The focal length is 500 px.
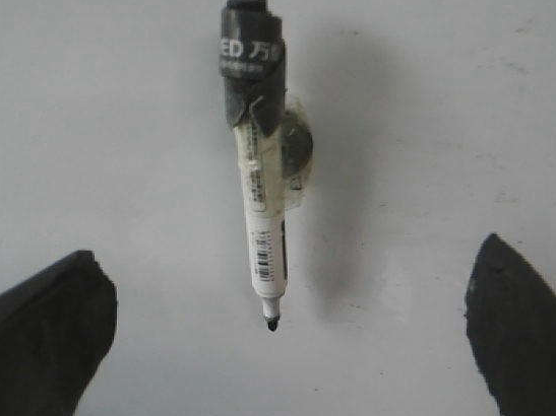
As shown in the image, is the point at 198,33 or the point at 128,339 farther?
the point at 128,339

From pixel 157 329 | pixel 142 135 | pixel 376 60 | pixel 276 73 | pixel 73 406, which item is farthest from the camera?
pixel 157 329

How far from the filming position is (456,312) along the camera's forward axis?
216 mm

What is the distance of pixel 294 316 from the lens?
0.747 feet

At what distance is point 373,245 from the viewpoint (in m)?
0.205

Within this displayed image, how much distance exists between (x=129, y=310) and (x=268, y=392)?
3.08 inches

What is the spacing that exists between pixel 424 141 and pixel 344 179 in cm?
3.3

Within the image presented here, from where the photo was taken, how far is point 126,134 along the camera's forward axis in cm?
19.3

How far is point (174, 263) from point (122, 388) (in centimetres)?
8.5

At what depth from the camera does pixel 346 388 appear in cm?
24.4

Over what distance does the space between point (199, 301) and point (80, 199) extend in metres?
0.068

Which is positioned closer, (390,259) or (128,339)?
(390,259)

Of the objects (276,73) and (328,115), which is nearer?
(276,73)

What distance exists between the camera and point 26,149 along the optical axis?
20.1 centimetres

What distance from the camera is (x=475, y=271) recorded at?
4.08 inches

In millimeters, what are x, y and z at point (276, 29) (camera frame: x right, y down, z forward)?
(0, -51, 140)

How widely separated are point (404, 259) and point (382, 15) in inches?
3.85

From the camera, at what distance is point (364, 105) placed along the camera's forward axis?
0.177 meters

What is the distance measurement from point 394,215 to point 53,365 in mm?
138

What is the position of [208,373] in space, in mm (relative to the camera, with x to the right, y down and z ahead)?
(-33, 80, 250)

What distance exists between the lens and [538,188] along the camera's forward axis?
0.185 meters

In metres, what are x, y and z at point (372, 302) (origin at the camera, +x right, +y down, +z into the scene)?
(0.041, 0.041, 0.219)

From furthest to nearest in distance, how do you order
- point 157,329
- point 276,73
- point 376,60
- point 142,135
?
point 157,329 > point 142,135 > point 376,60 > point 276,73
